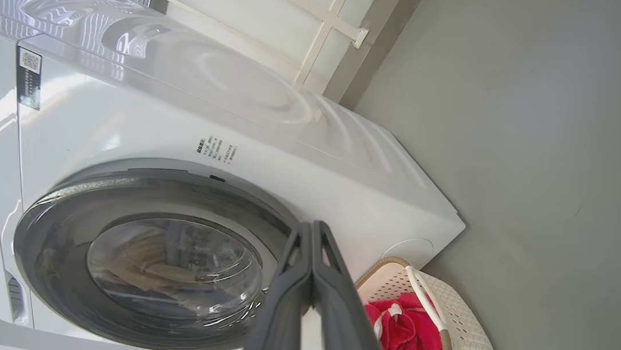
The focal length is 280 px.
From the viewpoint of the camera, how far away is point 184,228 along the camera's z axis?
461mm

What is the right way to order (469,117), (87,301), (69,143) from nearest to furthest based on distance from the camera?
(69,143) < (87,301) < (469,117)

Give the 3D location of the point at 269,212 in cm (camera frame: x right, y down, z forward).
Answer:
(-5.8, 5.4, 39.5)

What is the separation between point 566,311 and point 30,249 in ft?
2.48

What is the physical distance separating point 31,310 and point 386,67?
124.7 cm

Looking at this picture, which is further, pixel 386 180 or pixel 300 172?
pixel 386 180

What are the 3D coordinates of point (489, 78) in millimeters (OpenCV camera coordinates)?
(394, -213, 651)

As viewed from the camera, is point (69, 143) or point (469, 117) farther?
point (469, 117)

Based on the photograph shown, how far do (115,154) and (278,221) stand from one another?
0.768ft

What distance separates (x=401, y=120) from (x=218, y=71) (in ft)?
1.90

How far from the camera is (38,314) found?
48.7 cm

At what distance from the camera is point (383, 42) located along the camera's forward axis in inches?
44.52

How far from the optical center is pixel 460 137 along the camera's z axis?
65.8cm

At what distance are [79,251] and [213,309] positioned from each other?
0.28 metres

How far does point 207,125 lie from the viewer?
36.8 cm

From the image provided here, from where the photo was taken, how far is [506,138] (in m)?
0.55

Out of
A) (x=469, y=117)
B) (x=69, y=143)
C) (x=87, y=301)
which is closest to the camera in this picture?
(x=69, y=143)

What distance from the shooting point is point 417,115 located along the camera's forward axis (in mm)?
834

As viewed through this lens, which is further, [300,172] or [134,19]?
[134,19]

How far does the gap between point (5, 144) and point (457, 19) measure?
1.02m

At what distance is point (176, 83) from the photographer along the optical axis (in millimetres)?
408

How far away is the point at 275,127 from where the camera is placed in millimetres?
461

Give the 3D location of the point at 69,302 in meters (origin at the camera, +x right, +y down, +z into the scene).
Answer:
(-0.429, 0.224, 0.454)
